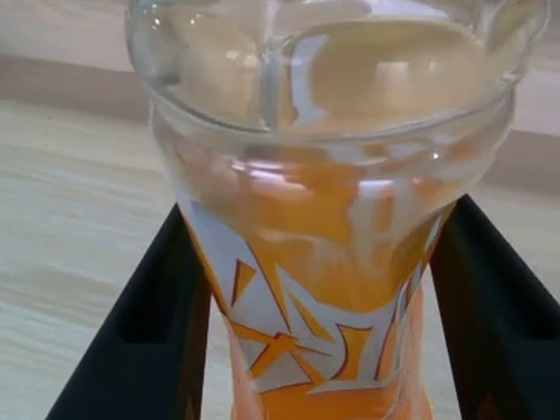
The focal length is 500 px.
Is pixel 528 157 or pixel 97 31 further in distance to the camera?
pixel 97 31

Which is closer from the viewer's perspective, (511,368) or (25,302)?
(511,368)

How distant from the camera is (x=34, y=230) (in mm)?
380

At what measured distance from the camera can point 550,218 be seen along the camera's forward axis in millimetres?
414

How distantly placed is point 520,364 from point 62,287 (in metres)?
0.31

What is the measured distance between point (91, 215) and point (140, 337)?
33.8 cm

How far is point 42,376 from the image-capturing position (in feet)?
0.89

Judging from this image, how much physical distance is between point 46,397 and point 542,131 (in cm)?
50.7

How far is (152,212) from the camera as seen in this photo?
0.40 meters

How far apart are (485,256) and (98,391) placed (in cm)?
7.4

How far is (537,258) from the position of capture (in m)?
0.38

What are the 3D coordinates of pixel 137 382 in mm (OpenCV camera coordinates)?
(-20, 25, 72)

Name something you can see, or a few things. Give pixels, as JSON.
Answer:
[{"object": "bottle", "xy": [332, 212]}]

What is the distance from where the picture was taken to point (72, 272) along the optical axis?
1.123 feet

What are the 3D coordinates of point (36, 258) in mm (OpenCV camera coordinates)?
(-170, 34, 353)

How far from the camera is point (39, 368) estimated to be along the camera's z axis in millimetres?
276

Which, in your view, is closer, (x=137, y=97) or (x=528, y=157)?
(x=528, y=157)

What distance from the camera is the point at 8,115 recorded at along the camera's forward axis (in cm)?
55.7
